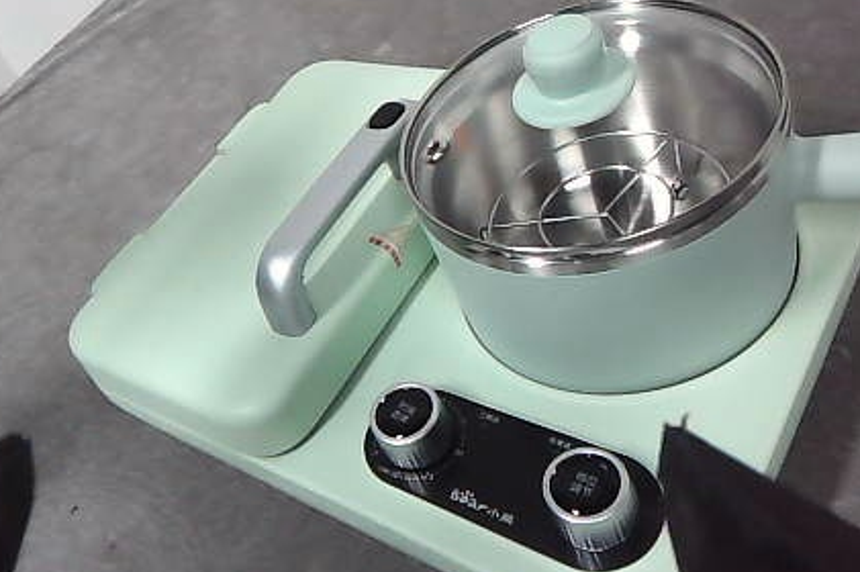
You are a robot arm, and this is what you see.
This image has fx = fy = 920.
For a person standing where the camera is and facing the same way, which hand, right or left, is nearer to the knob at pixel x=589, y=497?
right
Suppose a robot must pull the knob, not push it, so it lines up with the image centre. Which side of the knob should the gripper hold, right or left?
left
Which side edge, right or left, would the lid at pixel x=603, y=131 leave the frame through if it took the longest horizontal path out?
left
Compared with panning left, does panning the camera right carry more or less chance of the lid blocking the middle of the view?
more
